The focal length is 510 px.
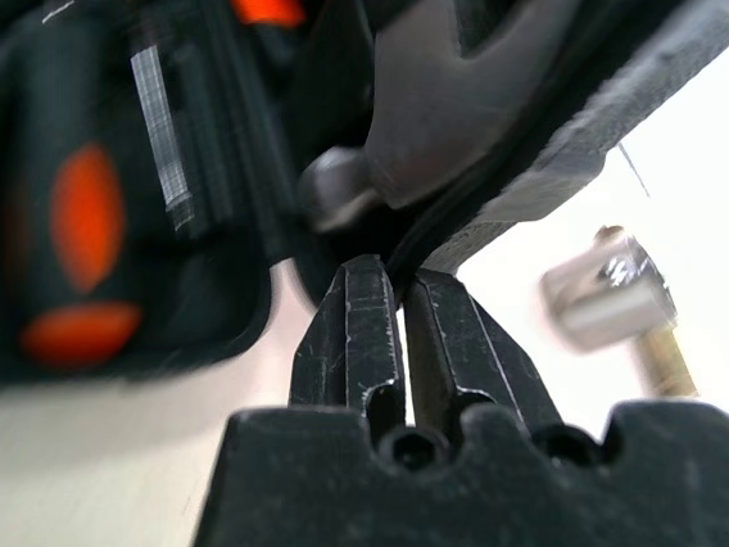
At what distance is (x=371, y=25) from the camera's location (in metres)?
0.10

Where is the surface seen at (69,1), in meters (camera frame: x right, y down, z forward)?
(-0.080, -0.074, 0.134)

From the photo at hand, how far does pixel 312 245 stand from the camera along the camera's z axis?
0.458ft

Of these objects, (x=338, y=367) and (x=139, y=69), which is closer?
(x=338, y=367)

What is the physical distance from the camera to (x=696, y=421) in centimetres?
5.7

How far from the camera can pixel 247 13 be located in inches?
5.72

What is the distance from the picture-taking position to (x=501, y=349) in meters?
0.07

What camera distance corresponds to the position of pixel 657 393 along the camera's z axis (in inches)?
17.52

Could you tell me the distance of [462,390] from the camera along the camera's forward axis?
64 mm

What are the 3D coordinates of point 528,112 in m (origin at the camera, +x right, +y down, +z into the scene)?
(0.028, -0.028, 0.087)

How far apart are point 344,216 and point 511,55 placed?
56 millimetres

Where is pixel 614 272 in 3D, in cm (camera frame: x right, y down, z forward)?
(16.9, -0.1, 34.3)

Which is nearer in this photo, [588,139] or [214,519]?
[214,519]

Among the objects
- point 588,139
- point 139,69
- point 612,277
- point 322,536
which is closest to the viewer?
point 322,536

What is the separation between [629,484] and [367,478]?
0.085 feet

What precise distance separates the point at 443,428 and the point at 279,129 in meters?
0.11

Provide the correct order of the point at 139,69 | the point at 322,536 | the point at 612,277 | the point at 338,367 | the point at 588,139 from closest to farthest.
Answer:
the point at 322,536 < the point at 338,367 < the point at 588,139 < the point at 139,69 < the point at 612,277

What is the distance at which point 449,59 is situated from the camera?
0.09 meters

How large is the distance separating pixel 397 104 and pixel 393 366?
0.05m

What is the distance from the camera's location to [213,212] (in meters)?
0.14

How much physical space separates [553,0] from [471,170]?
1.17 inches

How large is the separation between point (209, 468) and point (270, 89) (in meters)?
0.11

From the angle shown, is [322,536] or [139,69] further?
[139,69]
